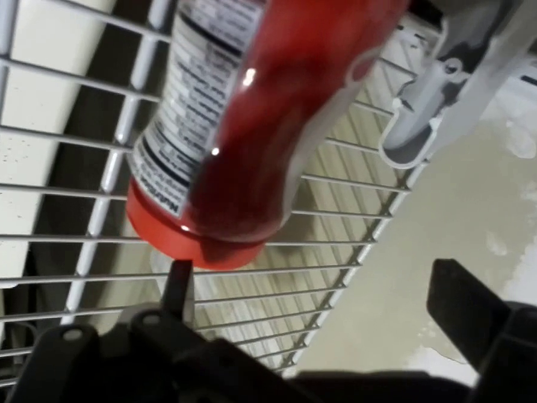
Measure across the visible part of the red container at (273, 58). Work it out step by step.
Actual span ≈ 5.9 cm
Opposite edges: (168, 59), (317, 144)
Span in the image = √((317 - 168)² + (144 - 59)²) = 172 px
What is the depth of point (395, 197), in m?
0.375
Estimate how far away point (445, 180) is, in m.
0.348
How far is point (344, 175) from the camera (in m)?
0.427
